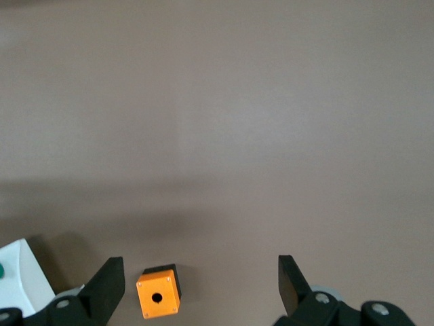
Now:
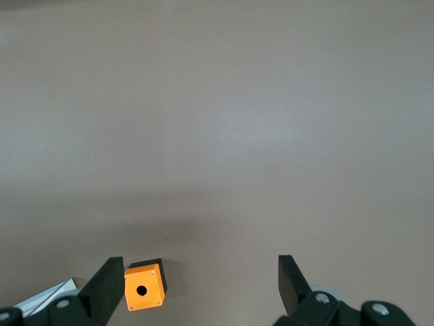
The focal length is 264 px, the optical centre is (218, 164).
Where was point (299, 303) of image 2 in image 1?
on the gripper
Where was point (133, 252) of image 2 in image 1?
[146, 258]
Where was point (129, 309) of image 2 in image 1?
[145, 317]
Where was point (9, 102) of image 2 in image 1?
[14, 106]
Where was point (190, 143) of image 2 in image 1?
[204, 145]
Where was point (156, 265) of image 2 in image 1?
[171, 271]
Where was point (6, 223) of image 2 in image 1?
[14, 230]
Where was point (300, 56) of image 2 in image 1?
[316, 54]
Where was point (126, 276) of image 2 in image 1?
[140, 282]
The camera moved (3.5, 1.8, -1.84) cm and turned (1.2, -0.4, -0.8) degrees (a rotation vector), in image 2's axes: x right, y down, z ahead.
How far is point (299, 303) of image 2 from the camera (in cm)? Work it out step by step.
In image 1: it moves with the camera, so can't triangulate
Depth ≈ 11.3 cm
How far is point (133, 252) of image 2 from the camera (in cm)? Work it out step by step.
In image 1: (146, 258)
Lens distortion: small
With the camera's turn undone = (146, 258) rotated by (-1.2, 0.4, 0.8) degrees = (146, 263)
Parallax in x = 146 − 133 = 13 px
Pixels from centre = 146 − 218 = -72 px
Depth = (focal length × move right − pixels from centre × move ahead) ÷ parallax = (264 × 3.5 − (-72) × (-1.84)) ÷ 13 = (924 − 132.48) ÷ 13 = 791.52 ÷ 13 = 60.9 cm
